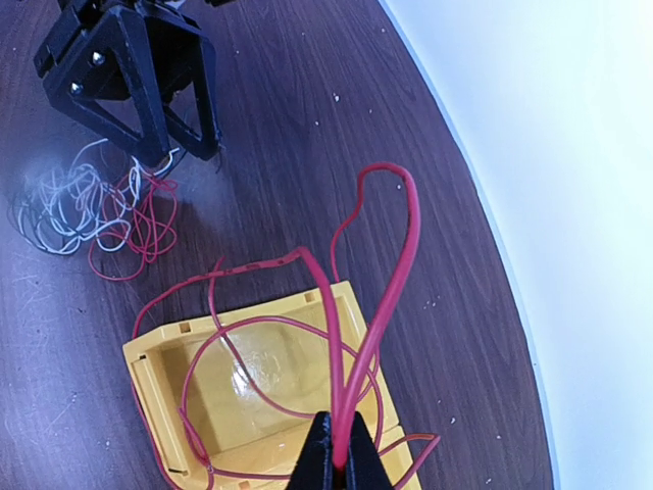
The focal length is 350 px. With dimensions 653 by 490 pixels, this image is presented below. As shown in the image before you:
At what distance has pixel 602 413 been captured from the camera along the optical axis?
327mm

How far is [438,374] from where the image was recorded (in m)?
0.349

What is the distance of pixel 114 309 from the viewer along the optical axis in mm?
255

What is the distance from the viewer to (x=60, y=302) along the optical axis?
236 millimetres

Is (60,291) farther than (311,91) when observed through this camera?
No

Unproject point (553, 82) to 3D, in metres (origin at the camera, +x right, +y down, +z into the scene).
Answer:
(0.278, -0.201, 0.339)

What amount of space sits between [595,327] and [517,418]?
0.510 ft

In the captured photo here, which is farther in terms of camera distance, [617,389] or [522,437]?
[522,437]

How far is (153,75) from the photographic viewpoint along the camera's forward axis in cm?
13.8

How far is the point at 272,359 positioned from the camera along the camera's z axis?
11.52 inches

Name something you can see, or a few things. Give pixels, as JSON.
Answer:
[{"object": "red cable", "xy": [397, 276]}]

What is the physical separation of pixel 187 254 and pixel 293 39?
0.332m

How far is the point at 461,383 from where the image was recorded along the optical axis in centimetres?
35.6

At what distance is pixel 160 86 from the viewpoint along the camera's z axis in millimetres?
199

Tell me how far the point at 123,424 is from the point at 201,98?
10.32 inches

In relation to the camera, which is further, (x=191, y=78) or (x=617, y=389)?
(x=617, y=389)

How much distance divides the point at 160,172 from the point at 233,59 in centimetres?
18.1

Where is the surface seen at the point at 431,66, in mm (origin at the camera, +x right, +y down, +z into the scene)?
(168, -297, 517)
